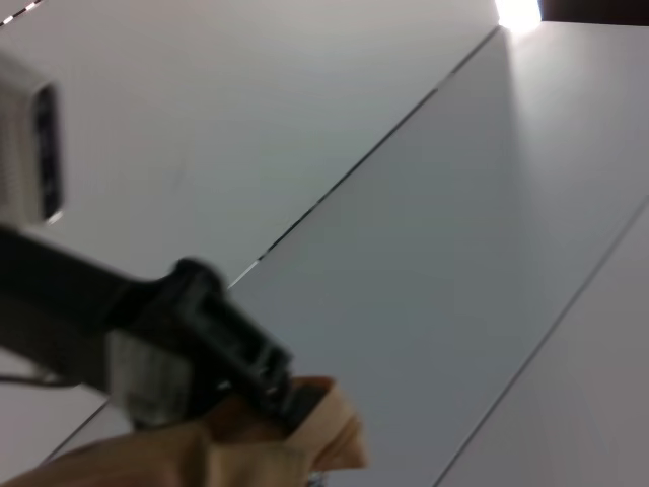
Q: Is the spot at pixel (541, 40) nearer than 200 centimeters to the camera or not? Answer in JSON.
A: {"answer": true}
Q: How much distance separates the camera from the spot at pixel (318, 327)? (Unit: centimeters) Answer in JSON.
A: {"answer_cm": 73.1}
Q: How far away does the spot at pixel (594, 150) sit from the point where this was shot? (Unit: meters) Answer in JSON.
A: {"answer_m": 0.754}
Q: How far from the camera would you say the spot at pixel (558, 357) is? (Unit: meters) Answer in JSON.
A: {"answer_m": 0.587}
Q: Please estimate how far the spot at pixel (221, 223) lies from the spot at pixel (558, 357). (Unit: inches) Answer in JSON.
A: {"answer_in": 17.7}
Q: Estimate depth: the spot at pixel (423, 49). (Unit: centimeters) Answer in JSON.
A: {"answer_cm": 94.6}
